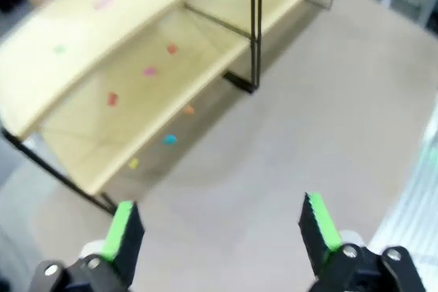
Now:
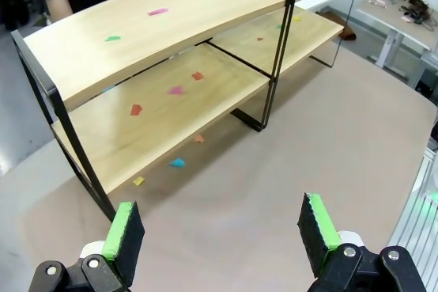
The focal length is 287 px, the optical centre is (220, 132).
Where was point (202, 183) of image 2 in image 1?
[195, 157]
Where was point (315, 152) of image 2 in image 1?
[313, 110]
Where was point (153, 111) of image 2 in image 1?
[129, 98]
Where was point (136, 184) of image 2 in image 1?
[132, 168]
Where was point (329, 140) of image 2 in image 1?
[329, 94]
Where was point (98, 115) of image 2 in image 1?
[77, 110]
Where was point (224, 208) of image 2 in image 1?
[218, 182]
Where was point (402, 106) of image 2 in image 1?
[411, 48]
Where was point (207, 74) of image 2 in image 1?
[183, 45]
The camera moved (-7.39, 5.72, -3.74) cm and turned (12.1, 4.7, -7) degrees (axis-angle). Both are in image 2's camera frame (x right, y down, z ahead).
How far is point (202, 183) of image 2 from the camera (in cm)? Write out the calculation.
Same point in image 1: (195, 157)
Lens distortion: small
Without the rotation = (195, 157) rotated by (-12.1, -4.7, 7) degrees = (163, 216)
Parallax in x = 163 - 202 = -39 px
Pixels from centre = 163 - 220 = -57 px
Depth = (focal length * move right - pixels from centre * move ahead) / parallax = (287 * (-7.39) - (-57) * (-3.74)) / (-39) = (-2120.93 - 213.18) / (-39) = -2334.11 / (-39) = 59.8 cm
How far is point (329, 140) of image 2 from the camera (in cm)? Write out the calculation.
Same point in image 1: (329, 94)
Lens distortion: too large to triangulate
Depth: about 69.9 cm
